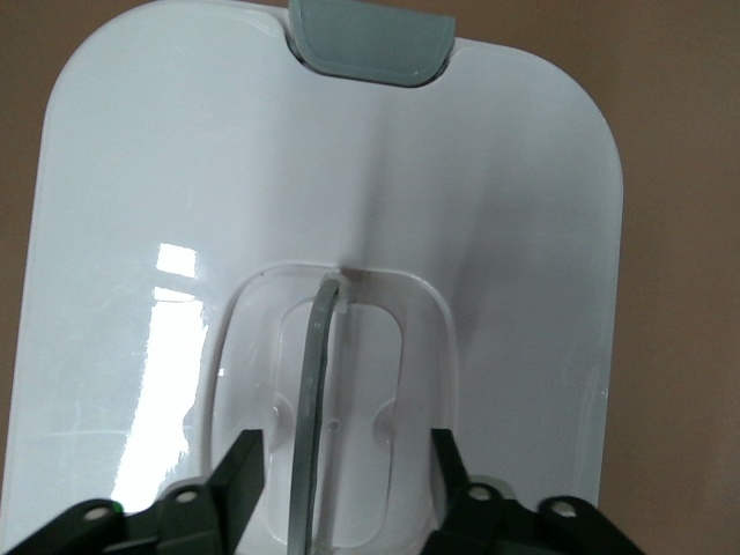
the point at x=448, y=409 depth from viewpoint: 21 cm.
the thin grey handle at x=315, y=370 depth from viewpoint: 19 cm.
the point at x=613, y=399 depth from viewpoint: 31 cm.
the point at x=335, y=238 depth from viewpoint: 20 cm.
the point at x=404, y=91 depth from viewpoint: 20 cm.
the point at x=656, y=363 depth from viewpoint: 31 cm.
